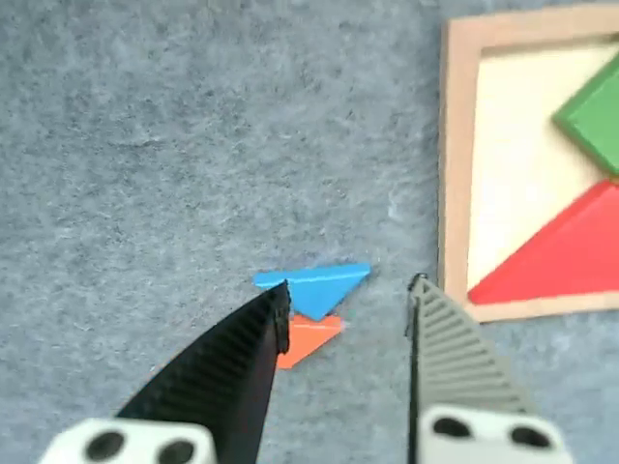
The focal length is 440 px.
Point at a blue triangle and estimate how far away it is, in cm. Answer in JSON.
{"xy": [314, 280], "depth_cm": 17.6}
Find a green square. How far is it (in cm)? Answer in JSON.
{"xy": [592, 114], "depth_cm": 14.4}
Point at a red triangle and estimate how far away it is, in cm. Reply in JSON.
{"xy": [561, 261], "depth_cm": 17.1}
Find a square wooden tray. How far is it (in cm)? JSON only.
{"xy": [455, 155], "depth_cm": 15.3}
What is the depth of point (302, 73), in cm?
14.9
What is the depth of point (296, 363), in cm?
20.9
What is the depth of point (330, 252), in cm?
18.1
